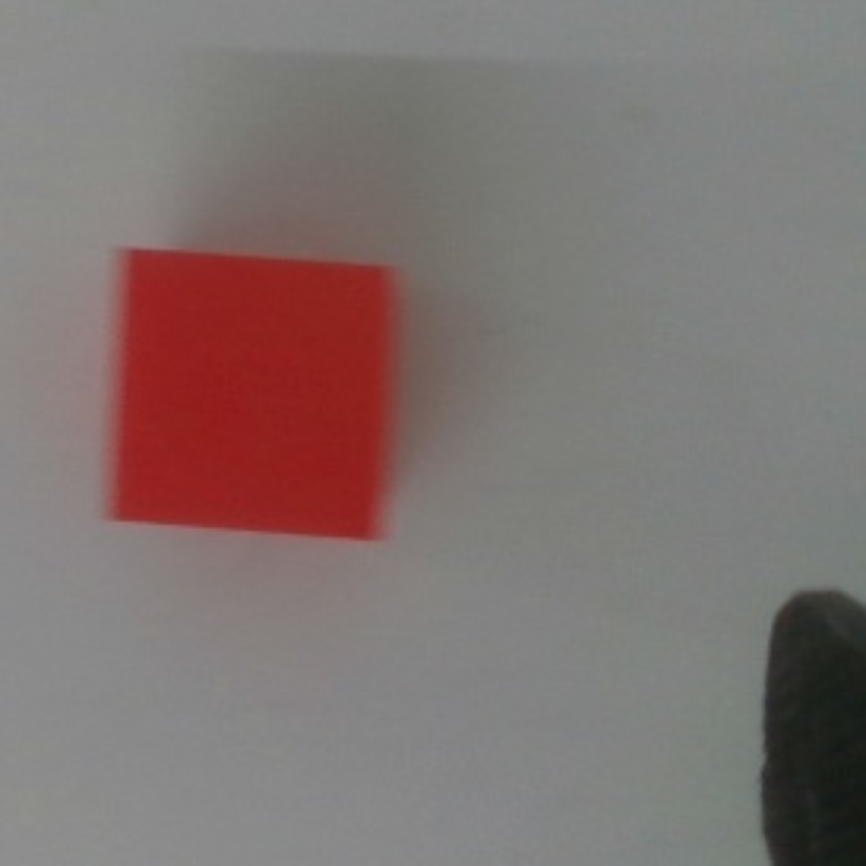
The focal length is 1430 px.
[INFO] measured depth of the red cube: 25.5 cm.
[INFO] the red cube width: 5.0 cm.
